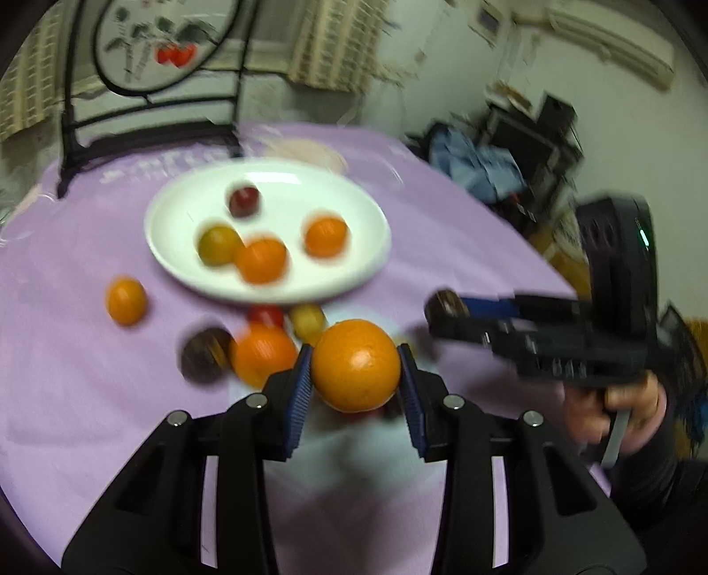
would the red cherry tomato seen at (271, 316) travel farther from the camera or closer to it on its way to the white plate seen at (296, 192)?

farther

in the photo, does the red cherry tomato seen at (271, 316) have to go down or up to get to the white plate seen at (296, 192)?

up

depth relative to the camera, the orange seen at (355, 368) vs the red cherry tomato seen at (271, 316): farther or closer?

closer

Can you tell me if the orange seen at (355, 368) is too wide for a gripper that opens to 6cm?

no

